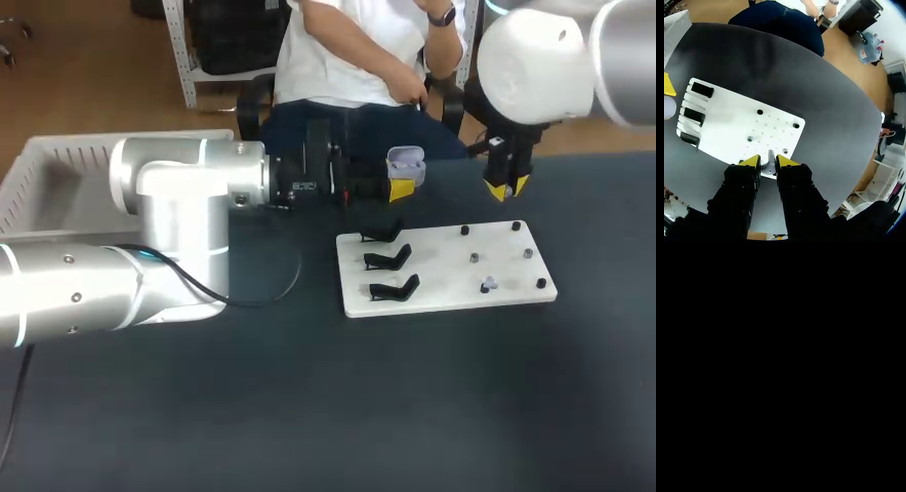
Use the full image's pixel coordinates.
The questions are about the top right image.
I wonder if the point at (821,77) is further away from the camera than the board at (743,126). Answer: yes
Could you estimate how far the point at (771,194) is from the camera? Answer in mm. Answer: It's about 243 mm away.
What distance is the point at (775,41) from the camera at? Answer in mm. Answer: Estimated at 213 mm.
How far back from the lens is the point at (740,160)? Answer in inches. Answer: Roughly 8.3 in.
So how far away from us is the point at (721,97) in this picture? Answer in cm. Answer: It's about 19.3 cm away.
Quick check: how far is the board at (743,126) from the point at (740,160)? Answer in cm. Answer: Estimated: 7.8 cm.
